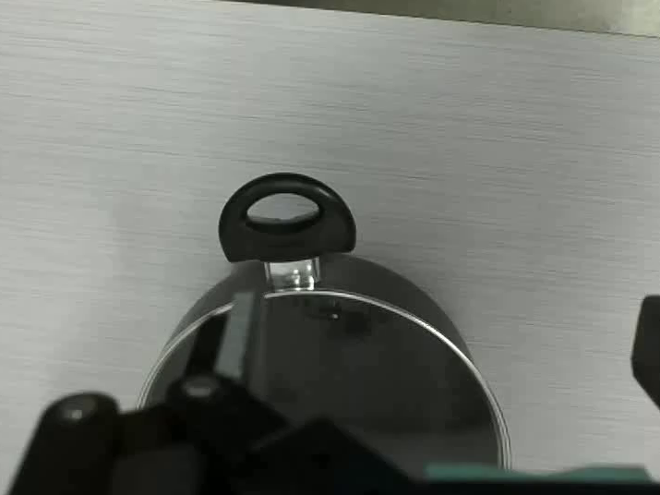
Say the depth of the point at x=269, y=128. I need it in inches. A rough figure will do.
20 inches

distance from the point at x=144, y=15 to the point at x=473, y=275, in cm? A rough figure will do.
31 centimetres

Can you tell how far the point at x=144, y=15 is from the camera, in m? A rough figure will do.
0.48 metres

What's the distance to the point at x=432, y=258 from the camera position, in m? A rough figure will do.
0.52 metres

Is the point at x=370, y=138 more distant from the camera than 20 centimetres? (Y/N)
Y

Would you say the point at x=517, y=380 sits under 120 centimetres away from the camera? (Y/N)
Y

